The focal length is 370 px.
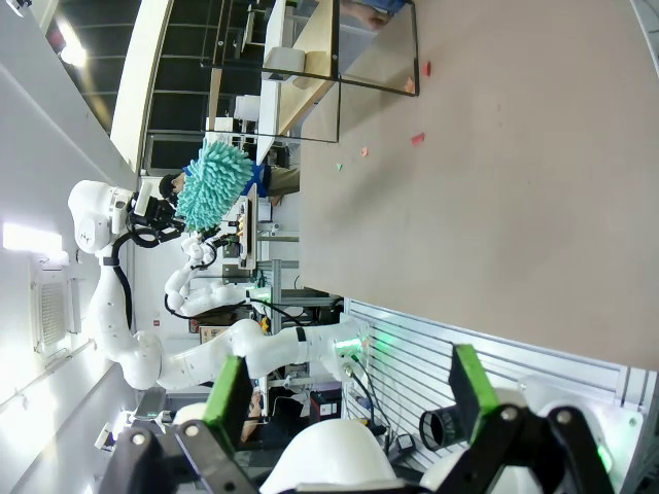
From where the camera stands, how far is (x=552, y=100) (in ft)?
1.078

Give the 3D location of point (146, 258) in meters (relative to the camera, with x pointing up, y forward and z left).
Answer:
(-0.073, 5.527, 2.974)

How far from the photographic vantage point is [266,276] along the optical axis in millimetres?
2826

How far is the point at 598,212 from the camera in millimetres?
286

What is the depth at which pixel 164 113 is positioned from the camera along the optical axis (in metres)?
5.291

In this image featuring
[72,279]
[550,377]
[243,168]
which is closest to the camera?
[550,377]

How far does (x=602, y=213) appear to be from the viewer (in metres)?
0.282

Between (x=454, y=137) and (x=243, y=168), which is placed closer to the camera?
(x=454, y=137)

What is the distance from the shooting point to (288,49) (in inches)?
25.92

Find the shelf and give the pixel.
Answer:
(309,72)

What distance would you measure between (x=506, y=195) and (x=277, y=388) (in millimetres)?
2493

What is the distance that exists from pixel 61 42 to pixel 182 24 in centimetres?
203.0

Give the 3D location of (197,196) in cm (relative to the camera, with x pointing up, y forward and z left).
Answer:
(11.6, 70.3, 26.5)

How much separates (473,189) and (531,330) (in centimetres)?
20.2

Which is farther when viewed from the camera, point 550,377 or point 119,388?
point 119,388

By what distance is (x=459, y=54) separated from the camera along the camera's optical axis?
0.472 metres

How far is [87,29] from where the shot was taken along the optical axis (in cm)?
424.5

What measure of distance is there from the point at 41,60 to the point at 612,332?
317.8cm
